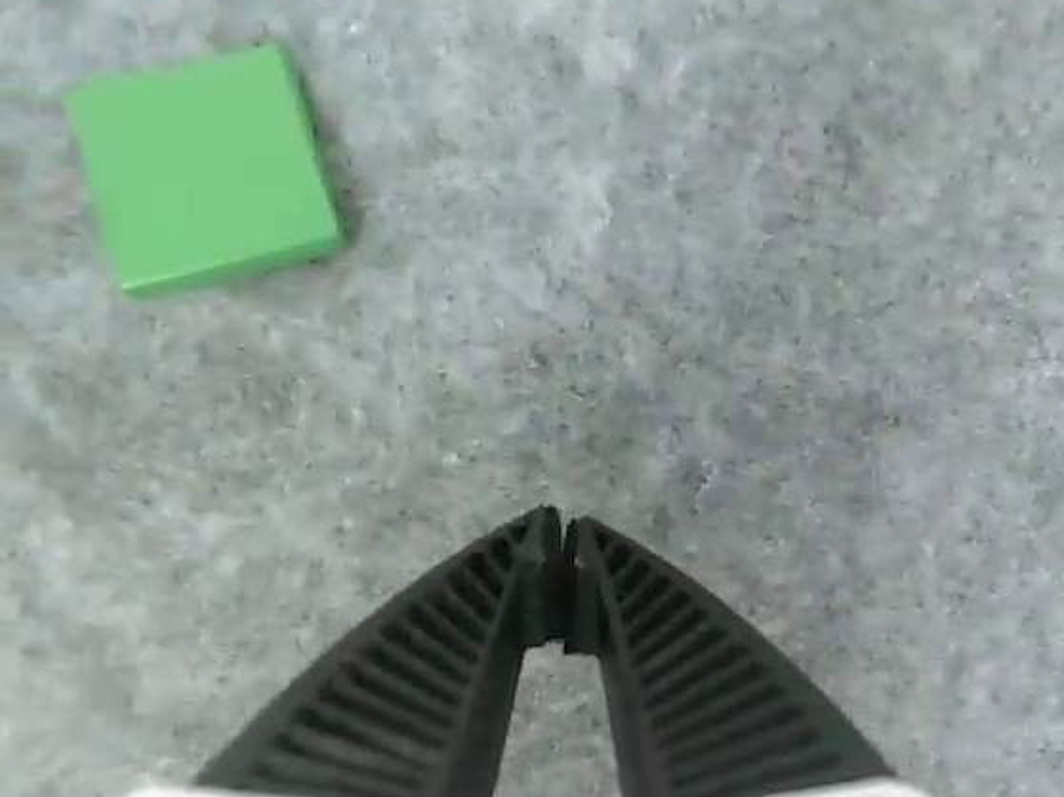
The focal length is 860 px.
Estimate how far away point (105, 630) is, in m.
0.140
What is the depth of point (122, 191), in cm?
14.0
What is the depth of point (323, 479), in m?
0.145
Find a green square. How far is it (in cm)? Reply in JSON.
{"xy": [204, 166], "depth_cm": 14.2}
